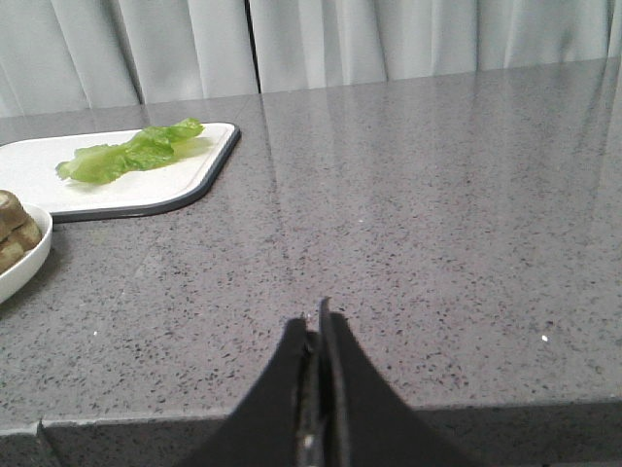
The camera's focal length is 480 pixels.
Give me the range from the camera to point (59, 245). (Unit: centimetres) Tell me briefly.
Answer: Maybe 35.9 cm.
Determine whether point (267, 194) is located at a distance greater than 90 cm from the camera. Answer yes or no.
Answer: No
Which one is farther, camera-wise: point (441, 394) or point (177, 164)? Answer in a sentence.
Answer: It would be point (177, 164).
what is distance of point (578, 214) to the camera
(Unit: centimetres) Tell me briefly.
Answer: Roughly 31.6 cm from the viewpoint.
